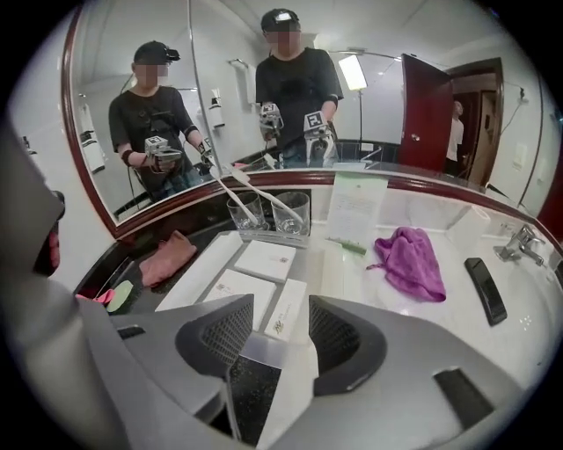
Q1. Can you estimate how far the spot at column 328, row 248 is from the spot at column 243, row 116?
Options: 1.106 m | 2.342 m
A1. 1.106 m

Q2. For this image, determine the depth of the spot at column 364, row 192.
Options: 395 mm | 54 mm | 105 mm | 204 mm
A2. 204 mm

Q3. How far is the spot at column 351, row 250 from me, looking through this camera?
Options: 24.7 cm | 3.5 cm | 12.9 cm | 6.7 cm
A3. 24.7 cm

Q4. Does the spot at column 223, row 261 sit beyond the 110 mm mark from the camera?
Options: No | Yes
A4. Yes

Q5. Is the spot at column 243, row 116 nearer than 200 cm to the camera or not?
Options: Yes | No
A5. Yes

